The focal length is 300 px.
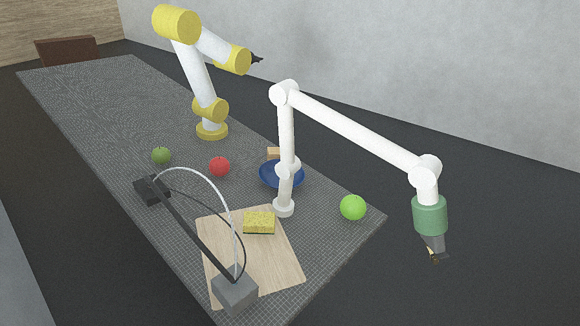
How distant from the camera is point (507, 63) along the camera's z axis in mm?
2326

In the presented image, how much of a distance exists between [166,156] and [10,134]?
74.75 inches

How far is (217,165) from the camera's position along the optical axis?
1.018 metres

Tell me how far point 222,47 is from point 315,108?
20.61 inches

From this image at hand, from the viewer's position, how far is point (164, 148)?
106.4 centimetres

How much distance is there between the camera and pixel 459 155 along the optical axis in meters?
2.512

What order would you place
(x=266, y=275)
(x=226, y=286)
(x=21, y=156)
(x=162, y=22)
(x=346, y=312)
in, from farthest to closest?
1. (x=21, y=156)
2. (x=346, y=312)
3. (x=162, y=22)
4. (x=266, y=275)
5. (x=226, y=286)

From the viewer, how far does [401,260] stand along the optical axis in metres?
1.593

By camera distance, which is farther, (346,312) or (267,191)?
(346,312)

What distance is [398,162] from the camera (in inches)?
24.23

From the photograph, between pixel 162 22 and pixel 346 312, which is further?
pixel 346 312

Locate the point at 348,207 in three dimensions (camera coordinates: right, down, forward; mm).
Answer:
(181, 137, 916)

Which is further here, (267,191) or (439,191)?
(439,191)

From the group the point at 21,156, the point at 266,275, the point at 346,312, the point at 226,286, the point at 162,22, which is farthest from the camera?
the point at 21,156

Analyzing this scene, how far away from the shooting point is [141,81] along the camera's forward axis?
162.0 cm

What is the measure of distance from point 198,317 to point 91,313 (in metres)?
0.436

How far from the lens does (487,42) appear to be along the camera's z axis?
2.315 metres

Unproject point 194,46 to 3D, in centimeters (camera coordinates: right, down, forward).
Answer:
(-31.1, -38.1, 96.5)

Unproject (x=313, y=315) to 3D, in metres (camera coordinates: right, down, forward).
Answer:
(0.105, 0.676, 1.314)

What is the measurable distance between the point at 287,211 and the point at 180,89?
1041 millimetres

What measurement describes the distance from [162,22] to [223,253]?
70.3 centimetres

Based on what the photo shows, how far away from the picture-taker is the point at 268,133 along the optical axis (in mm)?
2480

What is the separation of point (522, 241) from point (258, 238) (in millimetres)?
1785
